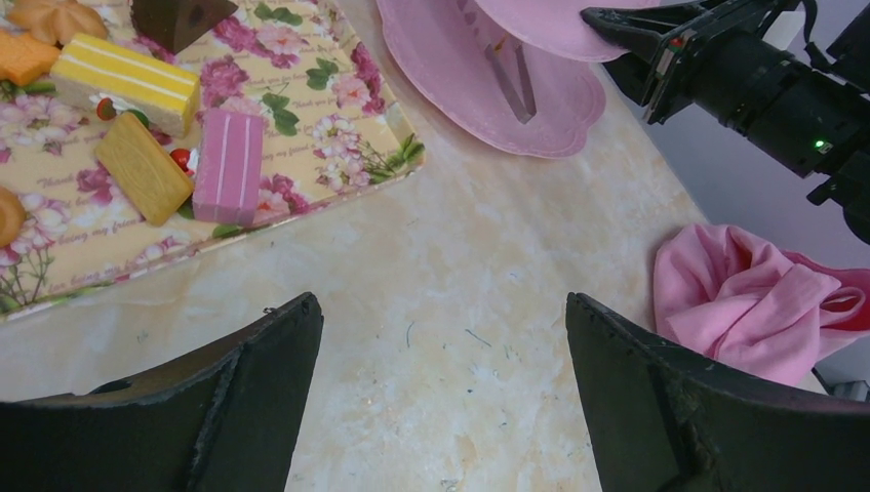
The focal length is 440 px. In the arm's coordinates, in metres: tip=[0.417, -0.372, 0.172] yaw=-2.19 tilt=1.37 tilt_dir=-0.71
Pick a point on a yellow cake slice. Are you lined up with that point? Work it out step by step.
Yellow cake slice: pixel (126, 83)
Going straight down, the gripper lands at: (338, 381)
Gap right in the image ≈ -0.148 m
Gap up in the image ≈ 0.142 m
Image right, in the arm's axes = (cos(yaw), sin(yaw)) = (cos(-2.19), sin(-2.19)) = (-0.580, -0.814)
Image up, in the arm's axes = (-sin(yaw), cos(yaw)) = (0.814, -0.580)
Move = gap right × image right + gap up × image up = -0.148 × (-0.580, -0.814) + 0.142 × (0.814, -0.580) = (0.201, 0.038) m
Goal = tip + move = (0.417, -0.372) + (0.201, 0.038) = (0.618, -0.334) m
Length of the move = √(0.201² + 0.038²) = 0.205 m
Lined up (within 0.02 m)? 0.205 ≥ 0.02, so no
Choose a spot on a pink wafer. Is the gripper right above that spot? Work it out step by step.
Pink wafer: pixel (229, 165)
Going straight down, the gripper lands at: (338, 381)
Gap right in the image ≈ -0.087 m
Gap up in the image ≈ 0.108 m
Image right, in the arm's axes = (cos(yaw), sin(yaw)) = (cos(-2.19), sin(-2.19)) = (-0.580, -0.814)
Image up, in the arm's axes = (-sin(yaw), cos(yaw)) = (0.814, -0.580)
Move = gap right × image right + gap up × image up = -0.087 × (-0.580, -0.814) + 0.108 × (0.814, -0.580) = (0.138, 0.008) m
Goal = tip + move = (0.417, -0.372) + (0.138, 0.008) = (0.555, -0.364) m
Length of the move = √(0.138² + 0.008²) = 0.138 m
Lined up (within 0.02 m)? 0.138 ≥ 0.02, so no
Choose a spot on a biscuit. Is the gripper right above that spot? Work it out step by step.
Biscuit: pixel (144, 167)
Going straight down, the gripper lands at: (338, 381)
Gap right in the image ≈ -0.127 m
Gap up in the image ≈ 0.096 m
Image right, in the arm's axes = (cos(yaw), sin(yaw)) = (cos(-2.19), sin(-2.19)) = (-0.580, -0.814)
Image up, in the arm's axes = (-sin(yaw), cos(yaw)) = (0.814, -0.580)
Move = gap right × image right + gap up × image up = -0.127 × (-0.580, -0.814) + 0.096 × (0.814, -0.580) = (0.152, 0.048) m
Goal = tip + move = (0.417, -0.372) + (0.152, 0.048) = (0.569, -0.324) m
Length of the move = √(0.152² + 0.048²) = 0.159 m
Lined up (within 0.02 m)? 0.159 ≥ 0.02, so no
